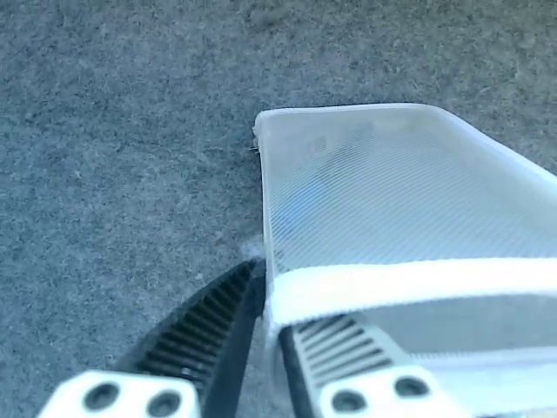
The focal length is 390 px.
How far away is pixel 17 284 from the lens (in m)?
0.354

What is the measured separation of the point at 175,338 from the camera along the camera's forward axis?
9.6 cm

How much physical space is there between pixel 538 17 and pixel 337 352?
0.396 meters

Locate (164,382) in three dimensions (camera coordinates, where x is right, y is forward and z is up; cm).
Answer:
(-2.2, 7.8, -3.5)

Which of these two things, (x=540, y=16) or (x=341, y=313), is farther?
(x=540, y=16)

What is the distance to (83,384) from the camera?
0.252 feet

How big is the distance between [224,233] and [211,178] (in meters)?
0.053

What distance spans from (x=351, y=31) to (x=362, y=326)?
323mm

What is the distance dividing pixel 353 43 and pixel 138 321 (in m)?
0.311

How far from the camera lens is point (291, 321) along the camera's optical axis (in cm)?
9.5

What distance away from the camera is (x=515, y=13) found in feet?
1.151

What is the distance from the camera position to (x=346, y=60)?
35.3cm

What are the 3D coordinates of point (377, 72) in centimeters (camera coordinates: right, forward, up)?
(8.9, 35.3, 12.0)

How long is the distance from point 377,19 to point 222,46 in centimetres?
14.3

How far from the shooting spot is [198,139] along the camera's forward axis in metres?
0.364

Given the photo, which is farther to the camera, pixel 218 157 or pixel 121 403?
pixel 218 157

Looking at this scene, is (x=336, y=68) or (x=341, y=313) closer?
(x=341, y=313)

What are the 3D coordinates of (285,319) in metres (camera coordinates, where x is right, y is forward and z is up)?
(0.002, 0.095, -0.027)

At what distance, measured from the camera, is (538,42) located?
0.348 m

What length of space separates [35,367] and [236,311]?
324 millimetres

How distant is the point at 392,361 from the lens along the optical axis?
0.086 meters
